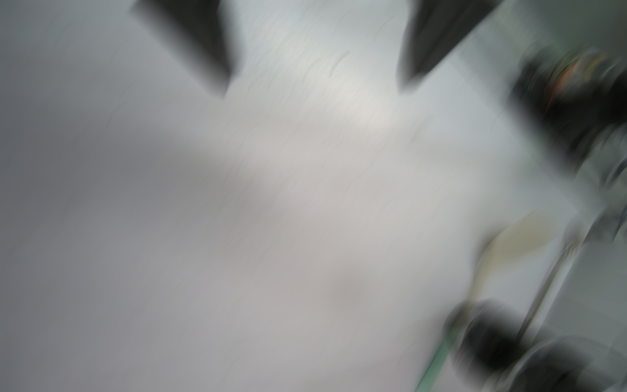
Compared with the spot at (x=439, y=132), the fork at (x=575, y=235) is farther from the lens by 108 mm.
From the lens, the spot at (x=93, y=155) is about 197 mm away.
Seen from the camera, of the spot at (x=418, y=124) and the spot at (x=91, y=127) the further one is the spot at (x=418, y=124).
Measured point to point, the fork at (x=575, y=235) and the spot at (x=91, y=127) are 724 mm apart.
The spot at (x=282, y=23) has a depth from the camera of 228 mm.
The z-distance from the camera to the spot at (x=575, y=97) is 319 mm.
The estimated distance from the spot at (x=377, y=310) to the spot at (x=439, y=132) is 245 mm.
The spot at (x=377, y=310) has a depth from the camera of 307 mm.
